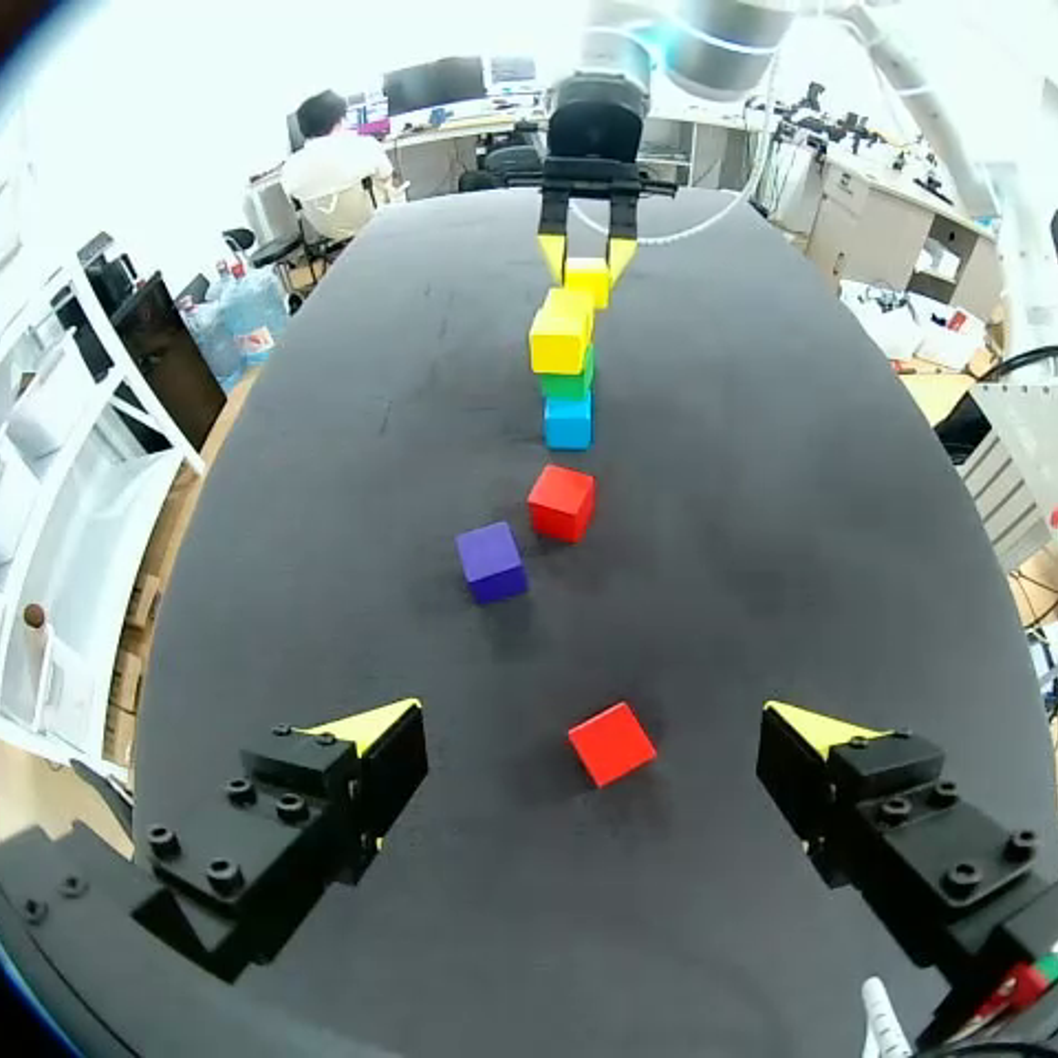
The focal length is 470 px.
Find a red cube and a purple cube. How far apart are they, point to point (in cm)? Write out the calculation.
Red cube: pixel (560, 497), depth ≈ 26.4 cm
Purple cube: pixel (492, 567), depth ≈ 24.0 cm
Difference across the image ≈ 5.2 cm
Depth difference = 26.4 - 24.0 = 2.4 cm
Total distance = √(difference across the image² + depth difference²) = √(5.2² + 2.4²) = 5.7 cm
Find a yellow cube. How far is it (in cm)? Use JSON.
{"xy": [560, 331], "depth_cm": 25.2}
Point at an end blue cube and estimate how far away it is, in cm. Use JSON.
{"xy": [565, 417], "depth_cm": 29.7}
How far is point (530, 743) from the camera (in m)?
0.219
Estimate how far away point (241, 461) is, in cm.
32.1
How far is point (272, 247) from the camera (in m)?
1.579
